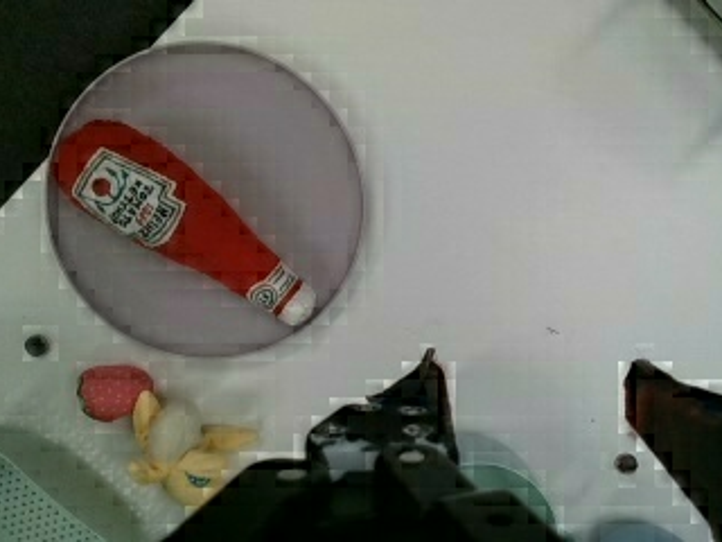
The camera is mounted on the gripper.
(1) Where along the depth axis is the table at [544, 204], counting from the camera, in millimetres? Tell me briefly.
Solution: The z-distance from the camera to the table at [544, 204] is 585 mm.
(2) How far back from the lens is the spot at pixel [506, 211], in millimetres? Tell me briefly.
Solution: In this image, the depth of the spot at pixel [506, 211] is roughly 587 mm.
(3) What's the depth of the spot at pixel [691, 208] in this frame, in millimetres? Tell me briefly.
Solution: The spot at pixel [691, 208] is at a depth of 581 mm.
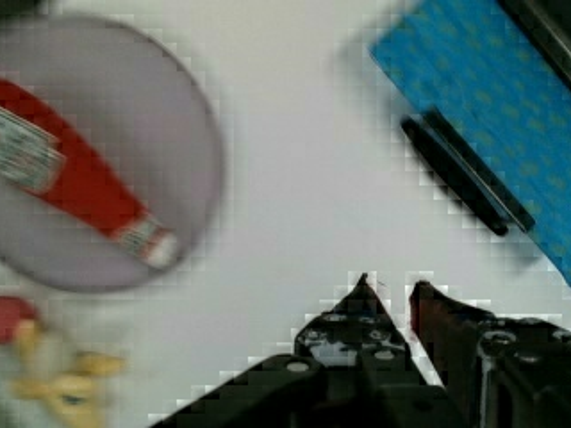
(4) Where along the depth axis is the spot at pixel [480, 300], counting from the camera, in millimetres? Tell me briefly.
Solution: The z-distance from the camera to the spot at pixel [480, 300] is 500 mm.
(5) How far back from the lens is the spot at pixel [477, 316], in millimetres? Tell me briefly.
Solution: In this image, the depth of the spot at pixel [477, 316] is roughly 144 mm.
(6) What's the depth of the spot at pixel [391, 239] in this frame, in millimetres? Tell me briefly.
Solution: The spot at pixel [391, 239] is at a depth of 498 mm.
